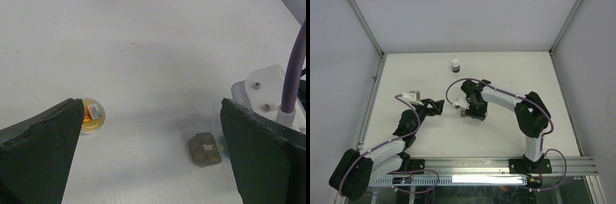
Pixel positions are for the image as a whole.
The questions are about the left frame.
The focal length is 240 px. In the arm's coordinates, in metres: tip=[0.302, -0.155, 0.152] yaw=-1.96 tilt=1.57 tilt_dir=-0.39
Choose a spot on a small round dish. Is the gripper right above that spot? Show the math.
Small round dish: at (91, 115)
Where the gripper would land: (95, 166)
Offset right in the picture ≈ -0.018 m
Offset up in the picture ≈ 0.048 m
Picture right, in the arm's axes = (cos(yaw), sin(yaw)) = (cos(-1.96), sin(-1.96)) = (-0.379, -0.925)
Picture up, in the arm's axes = (-sin(yaw), cos(yaw)) = (0.925, -0.379)
Move = offset right · picture right + offset up · picture up = -0.018 · (-0.379, -0.925) + 0.048 · (0.925, -0.379) = (0.051, -0.002) m
Target = tip + move = (0.302, -0.155) + (0.051, -0.002) = (0.353, -0.157) m
Distance to move = √(0.051² + (-0.002)²) = 0.051 m
Lined up (within 0.02 m)? 0.051 ≥ 0.02, so no
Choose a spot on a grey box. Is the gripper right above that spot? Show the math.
Grey box: at (203, 148)
Where the gripper would land: (95, 166)
Offset right in the picture ≈ 0.122 m
Offset up in the picture ≈ 0.034 m
Picture right, in the arm's axes = (cos(yaw), sin(yaw)) = (cos(-1.96), sin(-1.96)) = (-0.379, -0.925)
Picture up, in the arm's axes = (-sin(yaw), cos(yaw)) = (0.925, -0.379)
Move = offset right · picture right + offset up · picture up = 0.122 · (-0.379, -0.925) + 0.034 · (0.925, -0.379) = (-0.015, -0.126) m
Target = tip + move = (0.302, -0.155) + (-0.015, -0.126) = (0.287, -0.281) m
Distance to move = √((-0.015)² + (-0.126)²) = 0.127 m
Lined up (within 0.02 m)? 0.127 ≥ 0.02, so no
